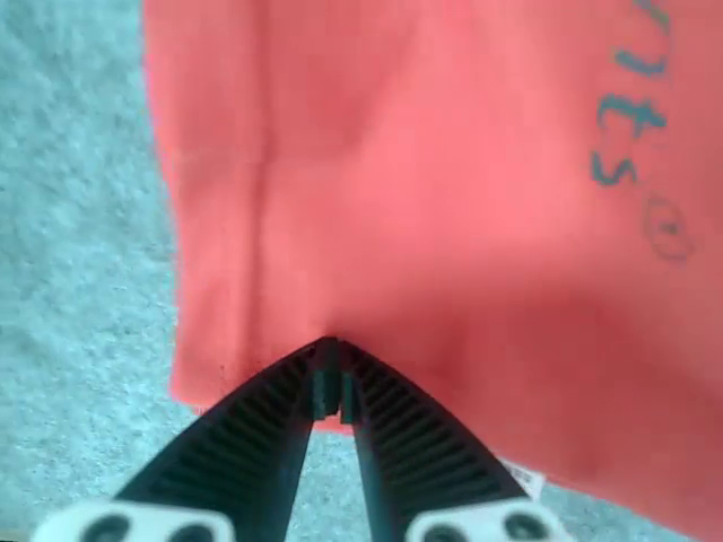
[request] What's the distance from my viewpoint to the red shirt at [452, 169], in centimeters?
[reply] 11.6 cm
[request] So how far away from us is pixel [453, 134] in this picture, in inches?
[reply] 4.4 in
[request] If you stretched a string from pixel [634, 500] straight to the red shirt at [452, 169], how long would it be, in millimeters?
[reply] 117 mm
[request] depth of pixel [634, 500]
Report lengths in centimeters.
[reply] 15.4 cm
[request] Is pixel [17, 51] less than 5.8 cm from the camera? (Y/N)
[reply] N
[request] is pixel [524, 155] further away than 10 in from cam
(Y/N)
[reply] N
